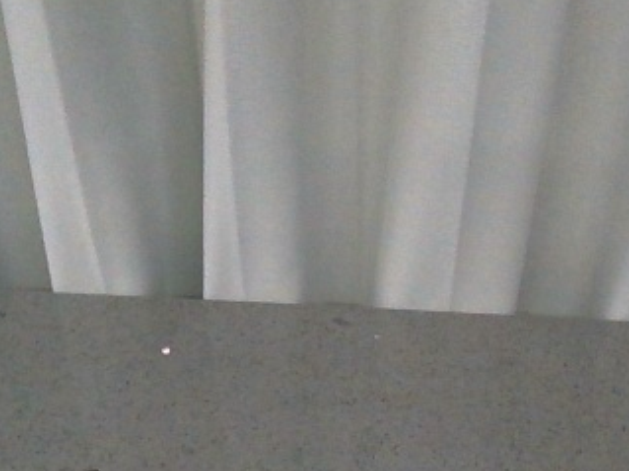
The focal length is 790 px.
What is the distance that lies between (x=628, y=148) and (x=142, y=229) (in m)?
0.405

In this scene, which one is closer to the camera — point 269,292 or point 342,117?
point 342,117

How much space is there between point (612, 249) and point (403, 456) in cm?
27.2

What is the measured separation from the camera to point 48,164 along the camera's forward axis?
0.644 m

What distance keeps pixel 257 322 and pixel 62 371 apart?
0.527 feet

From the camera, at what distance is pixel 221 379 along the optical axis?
585 millimetres

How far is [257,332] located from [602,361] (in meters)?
0.279

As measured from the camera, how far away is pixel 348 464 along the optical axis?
19.46 inches

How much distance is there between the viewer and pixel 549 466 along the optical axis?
48.8 centimetres

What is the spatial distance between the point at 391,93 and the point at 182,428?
0.959 feet

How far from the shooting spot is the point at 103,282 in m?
0.697

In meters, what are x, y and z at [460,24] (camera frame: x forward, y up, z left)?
(0.555, 0.143, -0.100)

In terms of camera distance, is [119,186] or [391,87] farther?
[119,186]

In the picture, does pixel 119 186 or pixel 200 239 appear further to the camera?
pixel 200 239

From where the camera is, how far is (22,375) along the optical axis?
0.592 meters

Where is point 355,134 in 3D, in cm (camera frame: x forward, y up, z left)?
(64.0, 7.8, -3.4)

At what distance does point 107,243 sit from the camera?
679 millimetres

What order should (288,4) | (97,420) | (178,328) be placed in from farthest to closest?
(178,328)
(288,4)
(97,420)

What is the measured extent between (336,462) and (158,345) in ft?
0.657

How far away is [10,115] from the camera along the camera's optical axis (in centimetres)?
65.9

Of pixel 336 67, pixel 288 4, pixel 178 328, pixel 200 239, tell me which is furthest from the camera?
pixel 200 239

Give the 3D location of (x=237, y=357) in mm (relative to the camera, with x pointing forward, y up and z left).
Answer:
(611, -96, 60)

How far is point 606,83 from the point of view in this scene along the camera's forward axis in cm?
59.0
